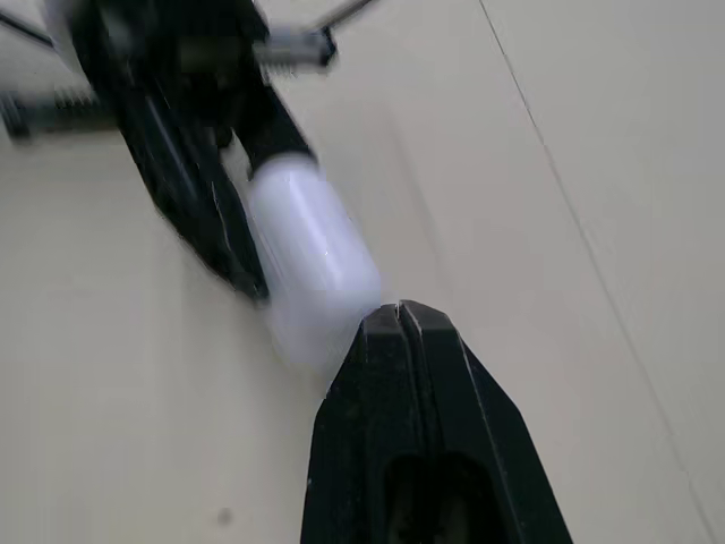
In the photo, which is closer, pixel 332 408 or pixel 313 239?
pixel 332 408

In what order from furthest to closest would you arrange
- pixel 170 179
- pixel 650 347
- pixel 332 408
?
pixel 650 347 → pixel 170 179 → pixel 332 408

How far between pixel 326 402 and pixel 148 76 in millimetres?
113

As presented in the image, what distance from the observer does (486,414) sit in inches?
2.44

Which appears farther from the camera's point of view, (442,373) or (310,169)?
(310,169)

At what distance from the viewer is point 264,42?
0.148 m

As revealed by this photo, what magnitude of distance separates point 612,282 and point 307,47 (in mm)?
227

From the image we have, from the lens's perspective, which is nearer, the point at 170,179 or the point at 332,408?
the point at 332,408

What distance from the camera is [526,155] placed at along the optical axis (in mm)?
306

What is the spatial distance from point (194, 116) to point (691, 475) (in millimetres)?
286

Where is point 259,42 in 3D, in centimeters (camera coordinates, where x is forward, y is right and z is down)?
(14.6, -3.5, -7.7)

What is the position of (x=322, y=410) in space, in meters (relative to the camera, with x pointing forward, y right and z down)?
(0.064, -0.006, 0.020)

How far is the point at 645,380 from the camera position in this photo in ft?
0.819

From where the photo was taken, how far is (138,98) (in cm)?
12.4

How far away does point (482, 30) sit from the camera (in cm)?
35.6

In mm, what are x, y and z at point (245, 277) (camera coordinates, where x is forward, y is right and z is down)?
(117, -32, 1)

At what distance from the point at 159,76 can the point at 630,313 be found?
0.276m

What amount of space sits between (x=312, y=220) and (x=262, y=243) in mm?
16

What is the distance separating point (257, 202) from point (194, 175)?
1.9 cm

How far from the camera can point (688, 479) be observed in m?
0.228

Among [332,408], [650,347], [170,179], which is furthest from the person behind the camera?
[650,347]

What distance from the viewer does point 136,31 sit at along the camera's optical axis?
0.122 meters

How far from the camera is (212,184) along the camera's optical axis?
0.384 feet
